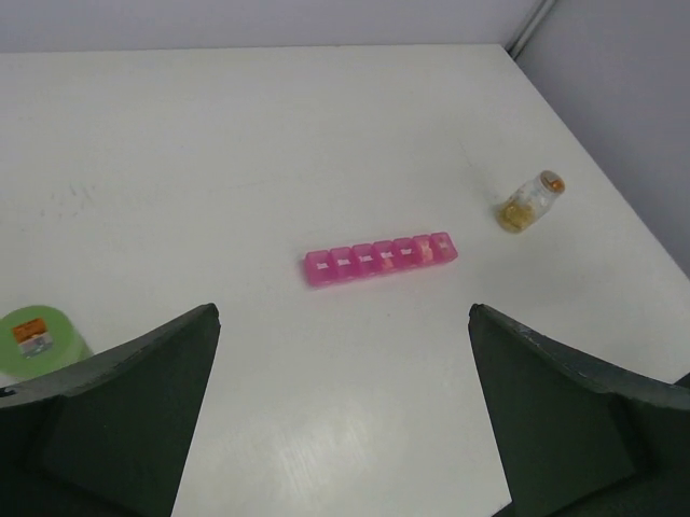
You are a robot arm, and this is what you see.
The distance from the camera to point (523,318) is 553 mm.
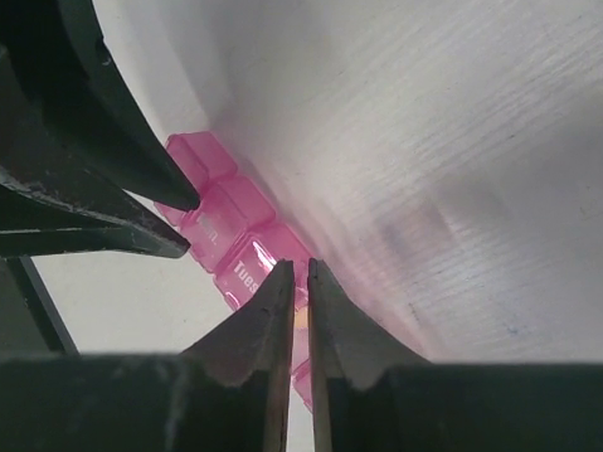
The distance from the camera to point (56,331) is 378 mm.
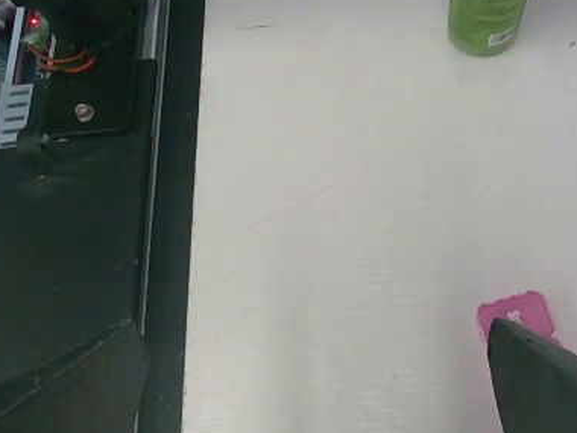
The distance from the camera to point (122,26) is 474 mm.
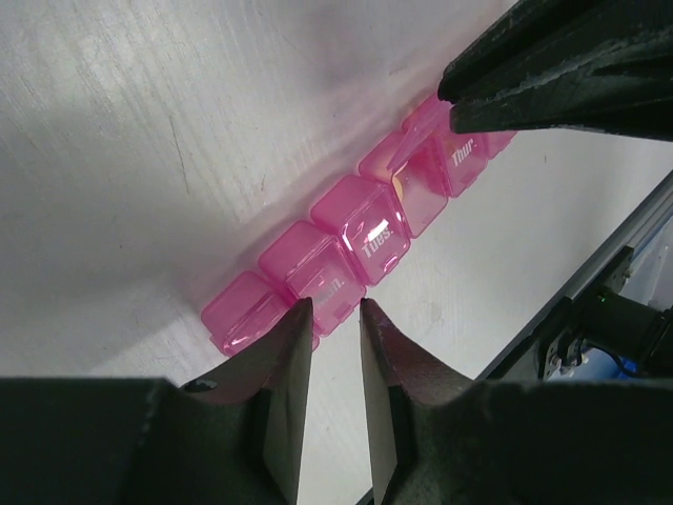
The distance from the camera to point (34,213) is 106 mm.
